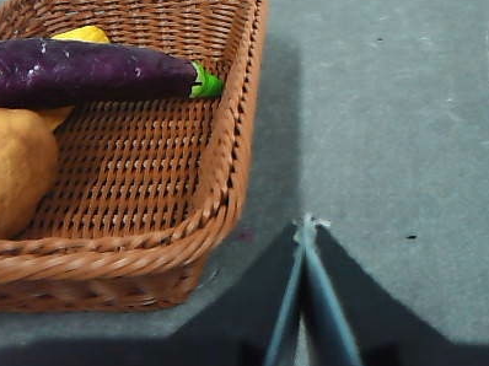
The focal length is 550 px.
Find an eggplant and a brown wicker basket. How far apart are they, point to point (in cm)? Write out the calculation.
Eggplant: at (15, 73), depth ≈ 28.5 cm
Brown wicker basket: at (149, 190), depth ≈ 30.8 cm
Gap across the image ≈ 8.8 cm
Depth gap = 30.8 - 28.5 = 2.3 cm
Total distance = sqrt(gap across the image^2 + depth gap^2) = sqrt(8.8^2 + 2.3^2) = 9.1 cm
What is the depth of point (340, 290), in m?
0.094
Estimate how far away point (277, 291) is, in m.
0.093
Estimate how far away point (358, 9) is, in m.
0.541
